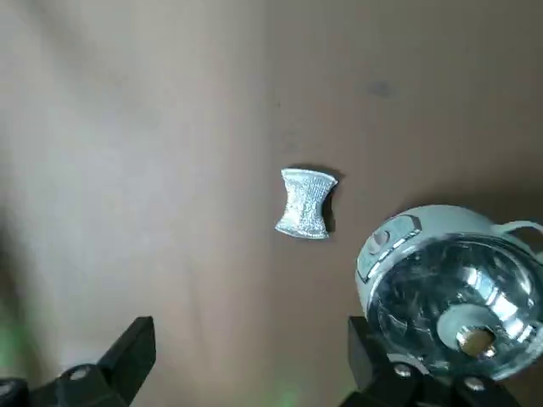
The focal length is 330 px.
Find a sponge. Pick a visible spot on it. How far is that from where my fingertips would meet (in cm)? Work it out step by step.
Where the fingertips would meet: pixel (254, 320), depth ≈ 15.6 cm
Sponge: pixel (305, 203), depth ≈ 55.1 cm
Ahead = object depth − fingertip depth = 55.1 − 15.6 = 39.5 cm
Right of the fingertips ≈ 6.4 cm
Down from the fingertips ≈ -5.6 cm
Straight-line distance = √(ahead² + right² + down²) = √(39.5² + 6.4² + (-5.6)²) = 40.4 cm
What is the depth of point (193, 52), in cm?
51.9
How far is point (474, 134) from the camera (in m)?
0.497
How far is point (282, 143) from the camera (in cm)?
54.2
